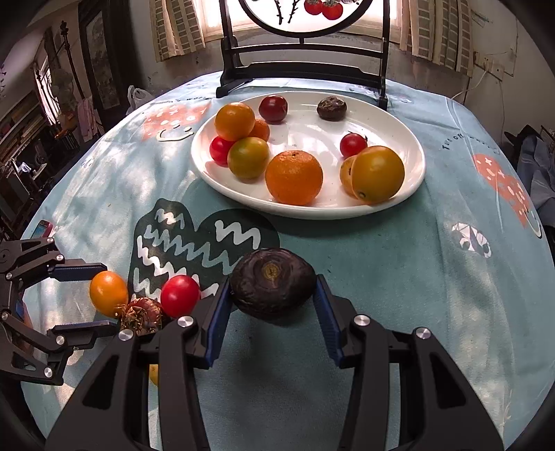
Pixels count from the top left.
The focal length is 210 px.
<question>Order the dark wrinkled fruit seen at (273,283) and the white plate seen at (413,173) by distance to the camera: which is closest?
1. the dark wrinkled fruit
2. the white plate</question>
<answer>1.</answer>
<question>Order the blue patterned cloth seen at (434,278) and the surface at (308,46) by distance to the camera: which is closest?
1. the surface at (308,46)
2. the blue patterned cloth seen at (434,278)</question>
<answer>2.</answer>
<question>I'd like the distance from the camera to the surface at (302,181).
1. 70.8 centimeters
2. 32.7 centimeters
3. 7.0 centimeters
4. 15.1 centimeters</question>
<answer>4.</answer>
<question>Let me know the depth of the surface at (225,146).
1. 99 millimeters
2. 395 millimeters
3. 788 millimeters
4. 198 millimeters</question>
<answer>4.</answer>
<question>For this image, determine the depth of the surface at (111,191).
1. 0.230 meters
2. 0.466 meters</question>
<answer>1.</answer>
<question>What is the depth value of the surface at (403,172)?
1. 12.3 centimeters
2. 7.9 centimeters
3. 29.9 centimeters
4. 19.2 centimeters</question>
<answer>1.</answer>
